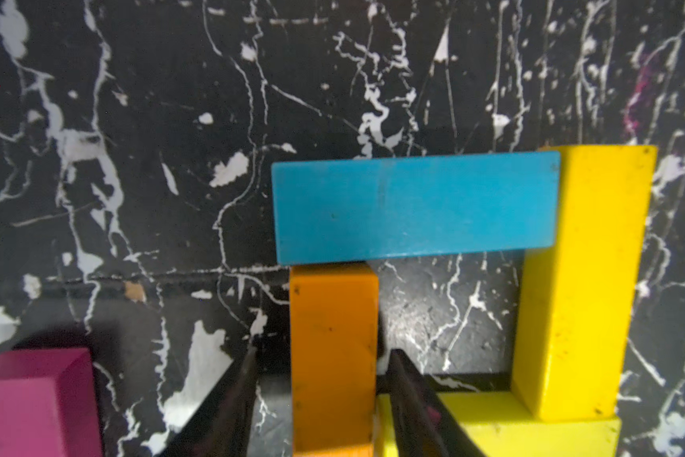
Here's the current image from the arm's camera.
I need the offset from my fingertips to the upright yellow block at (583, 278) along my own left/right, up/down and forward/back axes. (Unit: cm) right: 8.4 cm, up: 3.1 cm, forward: 0.6 cm
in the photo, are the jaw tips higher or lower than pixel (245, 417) higher
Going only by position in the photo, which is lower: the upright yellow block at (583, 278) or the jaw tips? the jaw tips
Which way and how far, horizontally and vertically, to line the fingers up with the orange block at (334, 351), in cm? right: 0.3 cm, up: 1.2 cm
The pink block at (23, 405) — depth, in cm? 8.2 cm
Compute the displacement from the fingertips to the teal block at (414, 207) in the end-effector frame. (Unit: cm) right: 2.7 cm, up: 5.3 cm, forward: 1.0 cm
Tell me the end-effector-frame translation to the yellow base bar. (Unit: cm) right: 7.2 cm, down: 2.0 cm, back: 1.1 cm
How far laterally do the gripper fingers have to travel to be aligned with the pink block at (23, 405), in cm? left: 9.3 cm
